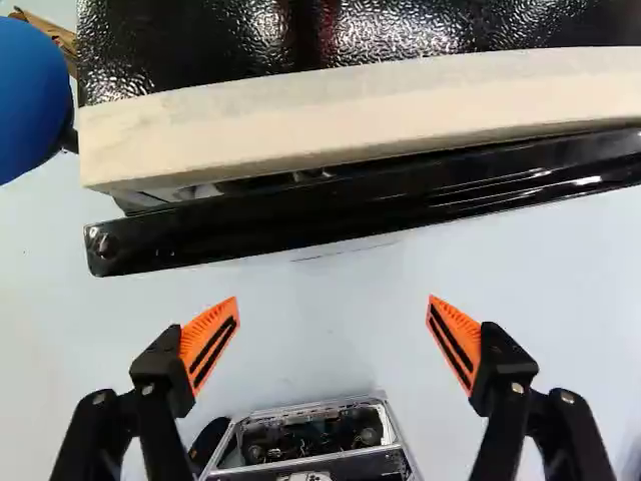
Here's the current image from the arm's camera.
range offset the point at (110, 366) behind the point at (131, 44): 75.4 cm
the point at (203, 119) depth estimate: 14.1 cm
the point at (267, 116) distance to camera: 14.1 cm
greater camera distance (the point at (156, 174), the point at (391, 338)): The point at (391, 338)
estimated depth of the point at (341, 126): 14.2 cm
straight-line distance the point at (203, 119) to the point at (156, 174): 4.3 cm
Euclidean distance the point at (267, 116) to the point at (131, 44): 10.4 cm
